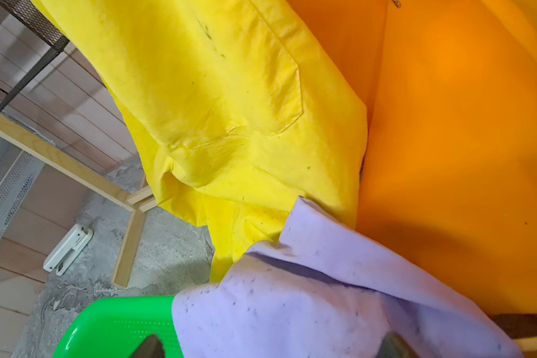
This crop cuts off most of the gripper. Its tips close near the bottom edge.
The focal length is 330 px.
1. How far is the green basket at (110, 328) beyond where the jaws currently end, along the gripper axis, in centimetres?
19.4 centimetres.
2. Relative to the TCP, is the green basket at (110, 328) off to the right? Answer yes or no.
No.
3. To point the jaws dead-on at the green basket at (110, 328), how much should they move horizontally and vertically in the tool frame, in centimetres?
Left 18.7 centimetres, then down 23.4 centimetres.
